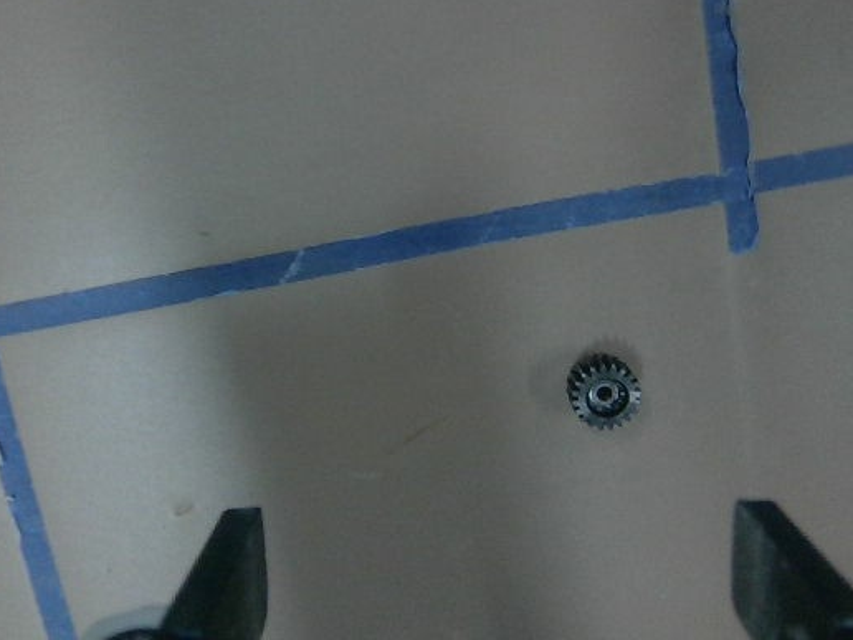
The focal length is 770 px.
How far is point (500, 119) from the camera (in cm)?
23.2
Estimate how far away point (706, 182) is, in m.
0.235
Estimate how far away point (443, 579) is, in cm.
25.7
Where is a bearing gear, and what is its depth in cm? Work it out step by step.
Location: (604, 391)
Edges: (587, 358), (620, 424)
Size in the image = sqrt((620 - 587)^2 + (424 - 358)^2) = 74 px
Physical size ≈ 2.4 cm
Depth = focal length * physical size / size in the image = 770 * 2.4 / 74 = 25.0 cm
